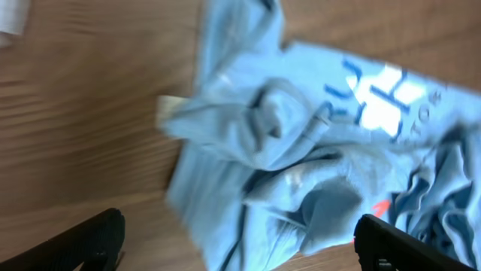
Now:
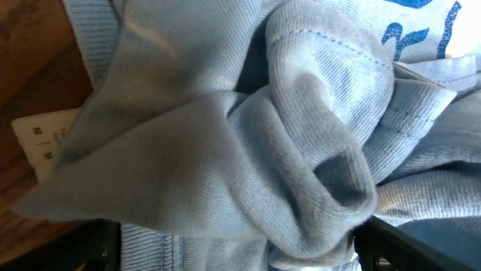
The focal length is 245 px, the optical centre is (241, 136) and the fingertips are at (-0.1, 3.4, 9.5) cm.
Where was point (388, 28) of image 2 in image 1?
[325, 103]
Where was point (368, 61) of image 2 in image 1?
[301, 108]
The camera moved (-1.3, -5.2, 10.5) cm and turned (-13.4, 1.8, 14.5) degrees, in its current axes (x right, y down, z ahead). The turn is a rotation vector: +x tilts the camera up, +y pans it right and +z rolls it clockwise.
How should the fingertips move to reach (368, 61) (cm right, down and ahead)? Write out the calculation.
Match in image 1: (301, 108)
Lens distortion: small
With the camera's turn undone = (301, 108) rotated by (13.4, -1.8, -14.5) degrees = (280, 34)
Parallax in x = 280 - 368 = -88 px
Pixels from centre = 280 - 241 = 39 px
Depth = (focal length * move right - pixels from centre * move ahead) / parallax = (245 * (-1.3) - 39 * 10.5) / (-88) = (-318.5 - 409.5) / (-88) = -728 / (-88) = 8.3 cm
Right of the camera = (x - centre x) * depth / focal length = (368 - 241) * 8.3 / 245 = 4.3 cm
Down from the camera = (y - centre y) * depth / focal length = (61 - 136) * 8.3 / 245 = -2.5 cm
From the fingertips = (right, down, depth) - fingertips = (4.3, -2.5, 8.3) - (-0.1, 3.4, 9.5) = (4.4, -5.9, -1.2) cm
Would the fingertips close on that exact spot? no
